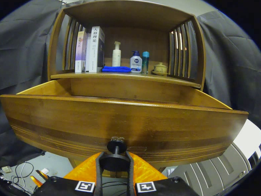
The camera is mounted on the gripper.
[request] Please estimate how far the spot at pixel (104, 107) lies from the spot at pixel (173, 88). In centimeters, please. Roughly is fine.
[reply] It comes to 39 cm.
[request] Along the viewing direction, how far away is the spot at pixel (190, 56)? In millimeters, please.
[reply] It's roughly 390 mm from the lens.
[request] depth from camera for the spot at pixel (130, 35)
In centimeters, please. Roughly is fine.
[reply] 58 cm.
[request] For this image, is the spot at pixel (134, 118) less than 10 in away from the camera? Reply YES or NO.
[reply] YES.
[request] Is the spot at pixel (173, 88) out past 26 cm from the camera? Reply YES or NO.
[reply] YES.
